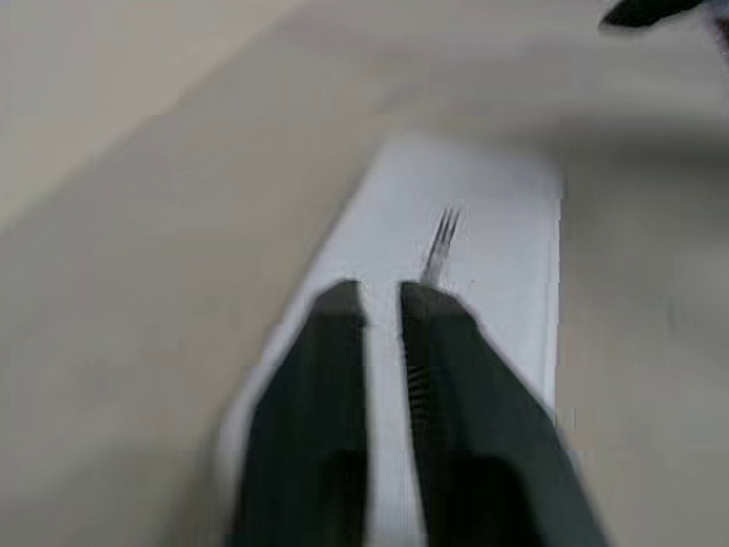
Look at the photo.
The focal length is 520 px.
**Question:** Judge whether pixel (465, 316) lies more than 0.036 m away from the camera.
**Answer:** yep

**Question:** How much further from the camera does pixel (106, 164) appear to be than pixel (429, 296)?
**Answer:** roughly 0.233 m

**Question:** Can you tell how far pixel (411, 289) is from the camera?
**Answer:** roughly 0.089 m

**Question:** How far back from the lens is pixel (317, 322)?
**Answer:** roughly 0.076 m

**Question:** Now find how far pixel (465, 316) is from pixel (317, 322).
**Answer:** roughly 0.022 m

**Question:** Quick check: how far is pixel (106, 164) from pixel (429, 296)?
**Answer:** roughly 0.300 m

